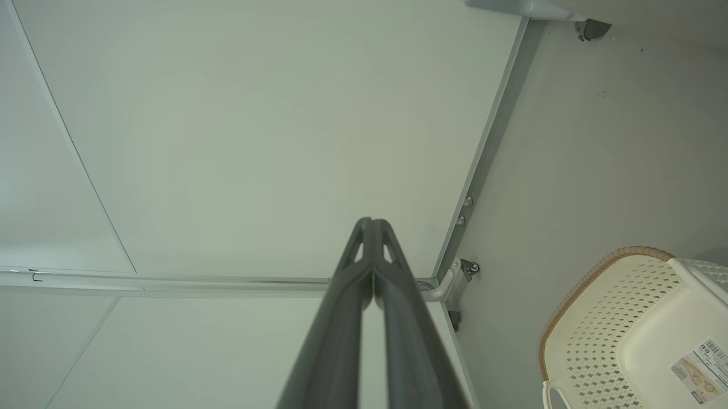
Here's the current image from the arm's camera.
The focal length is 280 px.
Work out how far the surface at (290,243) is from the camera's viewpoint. The camera is 100.2 centimeters from the surface at (290,243).
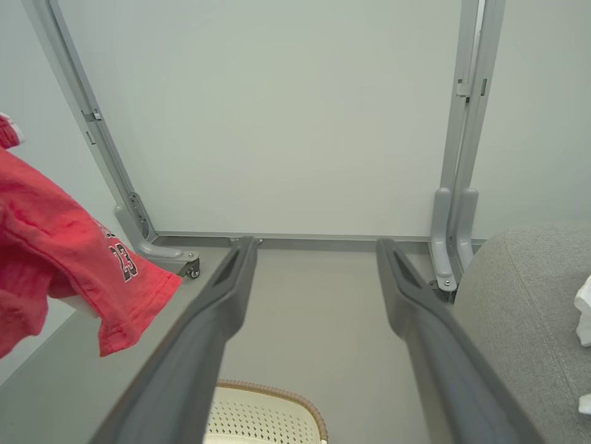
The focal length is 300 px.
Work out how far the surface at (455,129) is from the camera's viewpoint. The camera is 70.3 centimeters from the surface at (455,129).
